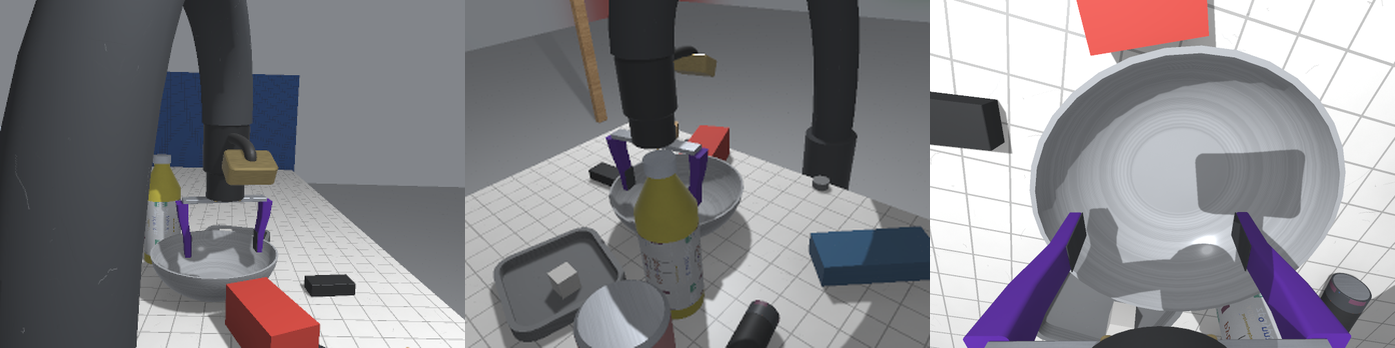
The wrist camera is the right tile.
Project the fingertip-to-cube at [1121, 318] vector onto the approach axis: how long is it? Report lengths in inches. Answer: 1.1 inches.
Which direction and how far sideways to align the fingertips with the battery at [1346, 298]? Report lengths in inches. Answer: Right: 6.8 inches.
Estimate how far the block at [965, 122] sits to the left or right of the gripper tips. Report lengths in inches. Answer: Left: 4.9 inches.
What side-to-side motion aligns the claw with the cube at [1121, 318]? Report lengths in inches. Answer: Left: 1.6 inches.
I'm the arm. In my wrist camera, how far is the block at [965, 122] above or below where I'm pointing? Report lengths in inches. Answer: Up: 2.4 inches.
